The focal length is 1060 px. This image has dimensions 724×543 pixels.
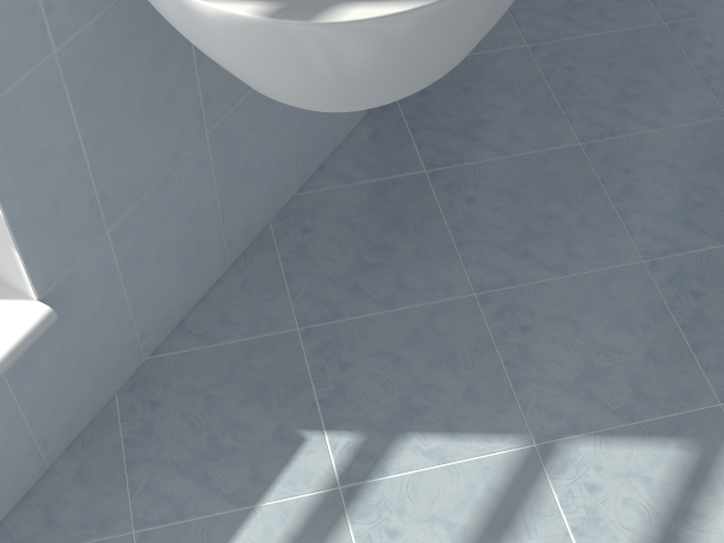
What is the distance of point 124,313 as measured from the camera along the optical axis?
1.74 metres

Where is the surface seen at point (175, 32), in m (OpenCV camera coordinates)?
(-0.27, -0.35, 1.56)

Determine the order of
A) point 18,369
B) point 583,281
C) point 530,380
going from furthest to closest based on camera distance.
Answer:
point 583,281
point 530,380
point 18,369

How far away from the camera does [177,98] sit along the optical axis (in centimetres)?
163

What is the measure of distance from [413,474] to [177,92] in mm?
707

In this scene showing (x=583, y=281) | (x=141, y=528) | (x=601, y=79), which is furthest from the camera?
(x=601, y=79)

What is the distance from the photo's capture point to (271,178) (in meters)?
2.01

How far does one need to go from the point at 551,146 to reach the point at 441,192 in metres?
0.27

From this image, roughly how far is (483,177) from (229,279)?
0.56 m

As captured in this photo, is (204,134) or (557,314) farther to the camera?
(557,314)

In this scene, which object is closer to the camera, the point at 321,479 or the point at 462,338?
the point at 321,479

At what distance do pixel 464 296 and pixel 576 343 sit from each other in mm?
222

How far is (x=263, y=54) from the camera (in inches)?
46.0

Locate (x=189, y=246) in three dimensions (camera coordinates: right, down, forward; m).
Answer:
(-0.30, -0.04, 1.84)

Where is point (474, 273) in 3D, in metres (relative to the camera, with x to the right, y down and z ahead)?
(0.21, 0.01, 1.98)

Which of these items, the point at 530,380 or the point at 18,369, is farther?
the point at 530,380

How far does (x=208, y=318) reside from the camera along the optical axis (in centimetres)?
192

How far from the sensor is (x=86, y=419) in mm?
1761

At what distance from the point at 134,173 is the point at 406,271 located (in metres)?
0.59

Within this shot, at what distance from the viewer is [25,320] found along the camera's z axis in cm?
149

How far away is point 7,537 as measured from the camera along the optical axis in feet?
5.37

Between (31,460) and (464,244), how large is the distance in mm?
883

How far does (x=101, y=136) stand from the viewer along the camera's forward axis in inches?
59.2
